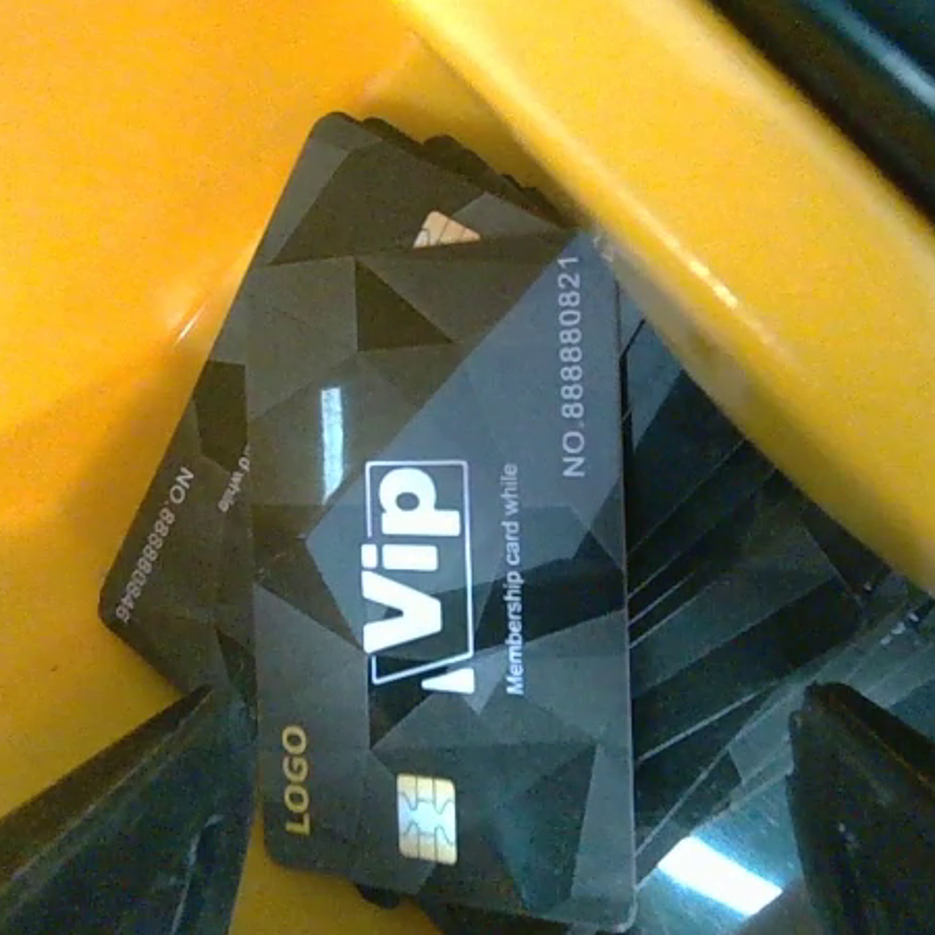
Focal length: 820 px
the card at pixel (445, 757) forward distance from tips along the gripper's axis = 1 centimetre
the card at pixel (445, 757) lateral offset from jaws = 1 centimetre to the left
